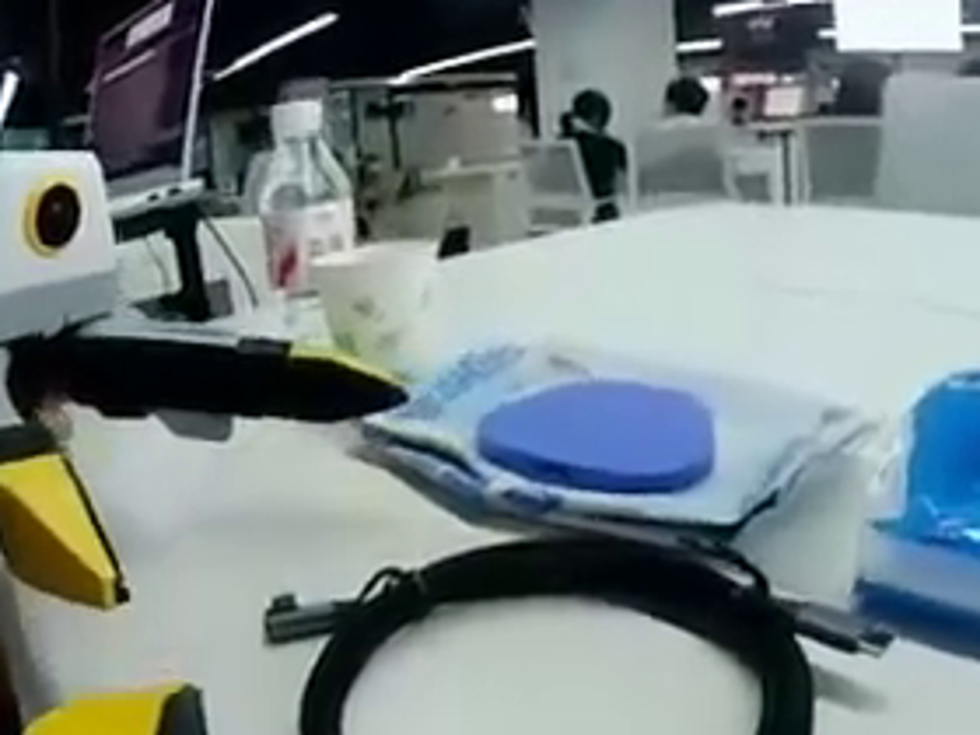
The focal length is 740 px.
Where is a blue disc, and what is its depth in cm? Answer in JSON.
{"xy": [589, 435], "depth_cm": 27.9}
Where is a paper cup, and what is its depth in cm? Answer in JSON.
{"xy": [379, 285], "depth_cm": 36.0}
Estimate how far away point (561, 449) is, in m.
0.27
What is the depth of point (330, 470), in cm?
29.0
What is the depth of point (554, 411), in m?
0.30
